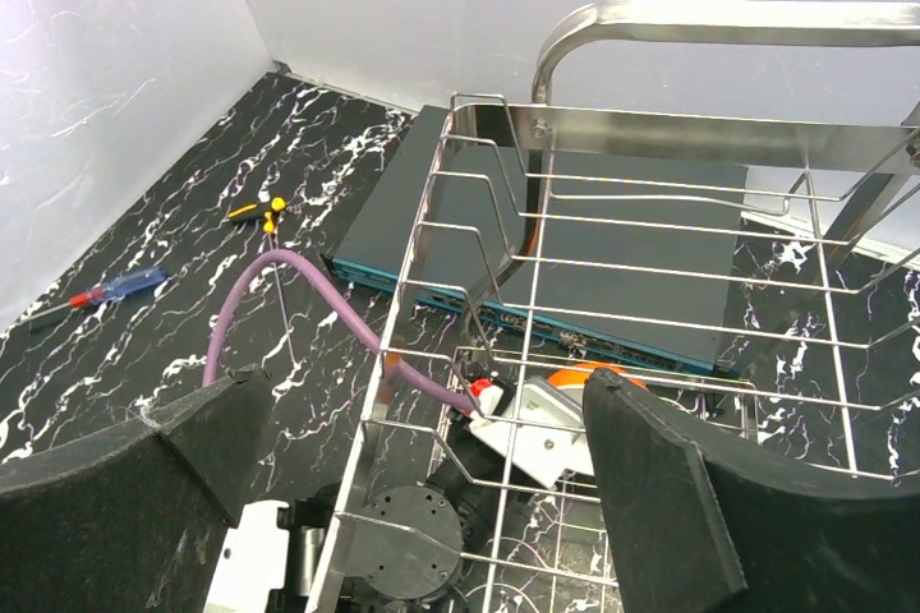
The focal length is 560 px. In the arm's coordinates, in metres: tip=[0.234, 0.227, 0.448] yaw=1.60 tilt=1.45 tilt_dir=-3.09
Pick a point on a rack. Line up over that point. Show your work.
Rack: pixel (919, 152)
Spot straight below the gripper: (483, 545)
Offset right in the picture ≈ 0.226 m
Offset up in the picture ≈ 0.136 m
Picture right, in the arm's axes = (cos(yaw), sin(yaw)) = (cos(1.60), sin(1.60)) = (-0.029, 1.000)
Picture up, in the arm's axes = (-sin(yaw), cos(yaw)) = (-1.000, -0.029)
Move = offset right * picture right + offset up * picture up = 0.226 * (-0.029, 1.000) + 0.136 * (-1.000, -0.029) = (-0.143, 0.222) m
New position = tip + move = (0.234, 0.227) + (-0.143, 0.222) = (0.091, 0.449) m
Distance to move = sqrt((-0.143)^2 + 0.222^2) = 0.264 m
Lined up already (within 0.02 m)? 0.264 >= 0.02, so no
